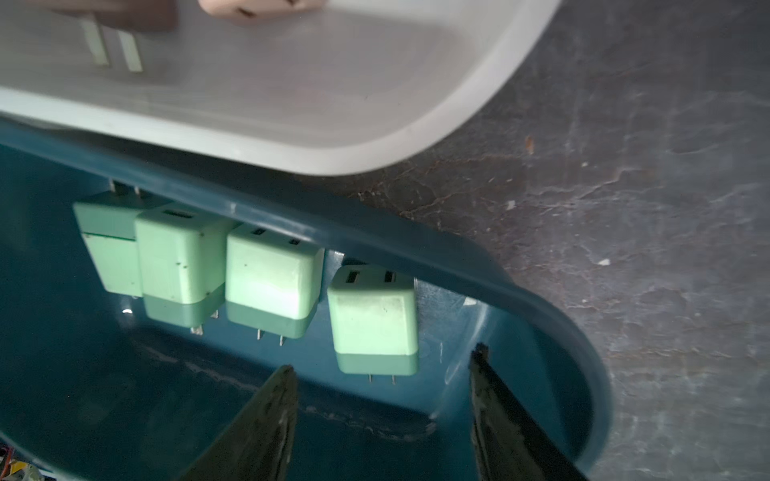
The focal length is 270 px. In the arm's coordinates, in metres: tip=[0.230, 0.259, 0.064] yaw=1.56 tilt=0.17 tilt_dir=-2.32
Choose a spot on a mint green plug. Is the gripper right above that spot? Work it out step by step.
Mint green plug: at (373, 304)
Going straight down, the gripper lands at: (390, 328)
Offset right in the image ~ -0.007 m
Offset up in the image ~ 0.012 m
Image right, in the arm's axes = (cos(yaw), sin(yaw)) = (cos(1.56), sin(1.56)) = (0.011, 1.000)
Image up, in the arm's axes = (-sin(yaw), cos(yaw)) = (-1.000, 0.011)
Move = offset right * image right + offset up * image up = -0.007 * (0.011, 1.000) + 0.012 * (-1.000, 0.011) = (-0.012, -0.007) m
Target = tip + move = (0.230, 0.259) + (-0.012, -0.007) = (0.218, 0.252) m
Length of the move = sqrt((-0.012)**2 + (-0.007)**2) = 0.014 m
Lined up (within 0.02 m)? 0.014 < 0.02, so yes
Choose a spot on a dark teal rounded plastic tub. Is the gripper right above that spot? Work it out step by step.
Dark teal rounded plastic tub: at (124, 393)
Going straight down, the gripper lands at: (390, 328)
Offset right in the image ~ -0.150 m
Offset up in the image ~ -0.052 m
Image right, in the arm's axes = (cos(yaw), sin(yaw)) = (cos(1.56), sin(1.56)) = (0.011, 1.000)
Image up, in the arm's axes = (-sin(yaw), cos(yaw)) = (-1.000, 0.011)
Move = offset right * image right + offset up * image up = -0.150 * (0.011, 1.000) + (-0.052) * (-1.000, 0.011) = (0.050, -0.151) m
Target = tip + move = (0.230, 0.259) + (0.050, -0.151) = (0.280, 0.108) m
Length of the move = sqrt(0.050**2 + (-0.151)**2) = 0.159 m
Lined up (within 0.02 m)? 0.159 >= 0.02, so no
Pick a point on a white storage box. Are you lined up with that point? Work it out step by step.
White storage box: at (292, 71)
Going straight down, the gripper lands at: (390, 328)
Offset right in the image ~ -0.044 m
Offset up in the image ~ 0.103 m
Image right, in the arm's axes = (cos(yaw), sin(yaw)) = (cos(1.56), sin(1.56)) = (0.011, 1.000)
Image up, in the arm's axes = (-sin(yaw), cos(yaw)) = (-1.000, 0.011)
Move = offset right * image right + offset up * image up = -0.044 * (0.011, 1.000) + 0.103 * (-1.000, 0.011) = (-0.103, -0.043) m
Target = tip + move = (0.230, 0.259) + (-0.103, -0.043) = (0.127, 0.216) m
Length of the move = sqrt((-0.103)**2 + (-0.043)**2) = 0.112 m
Lined up (within 0.02 m)? 0.112 >= 0.02, so no
